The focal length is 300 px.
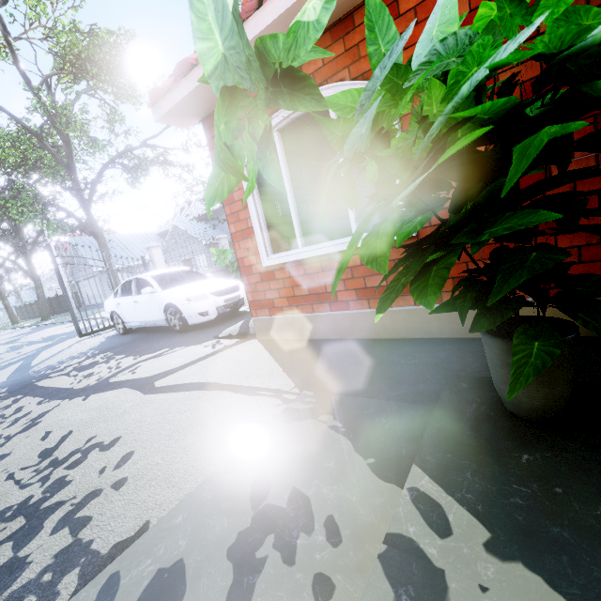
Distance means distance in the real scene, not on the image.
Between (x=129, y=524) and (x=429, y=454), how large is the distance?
1529 mm

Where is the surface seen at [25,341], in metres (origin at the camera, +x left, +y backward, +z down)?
(11.55, -12.64, 1.72)

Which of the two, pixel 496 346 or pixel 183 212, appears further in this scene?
pixel 183 212

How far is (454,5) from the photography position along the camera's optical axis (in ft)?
3.84

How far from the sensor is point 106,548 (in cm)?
142

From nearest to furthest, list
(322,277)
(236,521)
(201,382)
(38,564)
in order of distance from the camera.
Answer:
(236,521) < (38,564) < (201,382) < (322,277)

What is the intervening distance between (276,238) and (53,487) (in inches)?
151

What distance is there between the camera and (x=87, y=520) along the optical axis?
5.32 ft

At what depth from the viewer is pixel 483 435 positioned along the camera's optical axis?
1.11 meters

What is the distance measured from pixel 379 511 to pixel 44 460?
2671 mm

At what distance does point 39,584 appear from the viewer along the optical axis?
131cm

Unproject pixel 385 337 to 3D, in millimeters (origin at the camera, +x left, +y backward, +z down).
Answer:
(-945, -3340, 412)

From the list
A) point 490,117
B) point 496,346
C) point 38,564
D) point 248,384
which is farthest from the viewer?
point 248,384

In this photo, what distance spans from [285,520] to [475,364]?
1865 millimetres

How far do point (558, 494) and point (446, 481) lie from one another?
279 millimetres

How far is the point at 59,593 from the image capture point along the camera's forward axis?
125 cm

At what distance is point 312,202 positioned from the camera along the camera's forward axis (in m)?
5.80

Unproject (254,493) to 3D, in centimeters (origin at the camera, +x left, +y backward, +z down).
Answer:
(20, -135, 86)

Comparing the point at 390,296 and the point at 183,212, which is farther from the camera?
the point at 183,212

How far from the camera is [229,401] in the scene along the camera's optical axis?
267 centimetres

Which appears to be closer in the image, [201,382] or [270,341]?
[201,382]

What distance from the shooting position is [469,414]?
124cm

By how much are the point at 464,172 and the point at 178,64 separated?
135 inches
